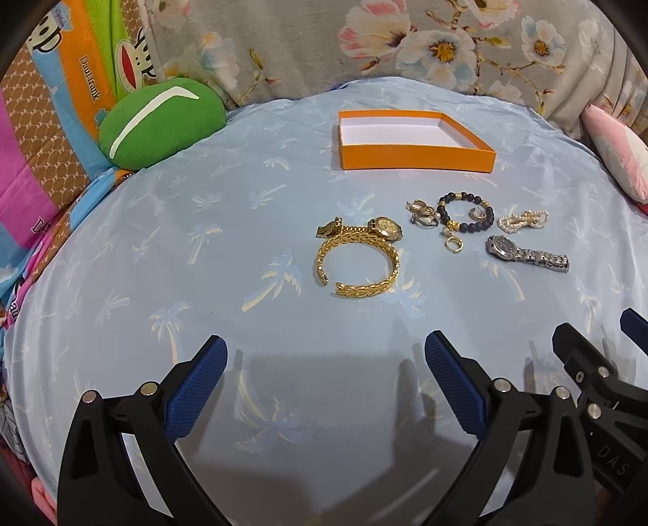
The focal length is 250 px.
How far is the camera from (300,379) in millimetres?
125

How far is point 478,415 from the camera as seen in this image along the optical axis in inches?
2.23

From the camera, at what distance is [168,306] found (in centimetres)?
16.7

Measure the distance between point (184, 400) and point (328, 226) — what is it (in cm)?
16.5

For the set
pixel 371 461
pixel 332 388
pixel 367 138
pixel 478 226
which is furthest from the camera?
pixel 367 138

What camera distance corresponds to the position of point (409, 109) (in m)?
0.442

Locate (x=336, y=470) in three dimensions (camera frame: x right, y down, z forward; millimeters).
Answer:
(6, 98, 87)

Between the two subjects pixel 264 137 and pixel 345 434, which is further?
pixel 264 137

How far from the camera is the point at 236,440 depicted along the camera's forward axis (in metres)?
0.100

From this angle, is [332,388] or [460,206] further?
[460,206]

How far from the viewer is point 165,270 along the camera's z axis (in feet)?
0.644

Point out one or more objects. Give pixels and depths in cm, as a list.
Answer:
- bed (162, 283): 18.5 cm

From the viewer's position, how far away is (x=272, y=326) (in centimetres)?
15.0

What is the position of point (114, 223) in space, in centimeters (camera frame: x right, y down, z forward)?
(-32.7, -6.1, 28.4)

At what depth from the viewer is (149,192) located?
33.2cm

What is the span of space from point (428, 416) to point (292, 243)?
159mm

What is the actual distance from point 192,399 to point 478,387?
0.334ft

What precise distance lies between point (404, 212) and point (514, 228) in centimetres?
11.1
